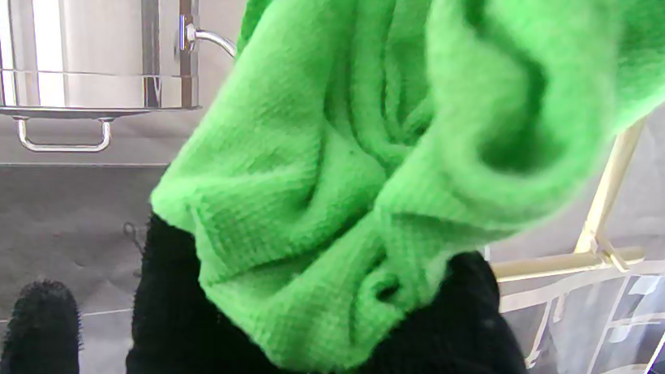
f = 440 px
Question: Along the camera's optical axis, how much farther is the spot at pixel 659,316 than the spot at pixel 92,78? Measure in m. Round it.
Answer: 0.79 m

Question: Judging from the image, how far is the spot at pixel 55,262 from the spot at pixel 114,328? Measure in m. Round it.
Answer: 0.11 m

Question: Depth of the spot at pixel 55,262 from the viewer? Measure in m. Round it.
Answer: 0.44 m

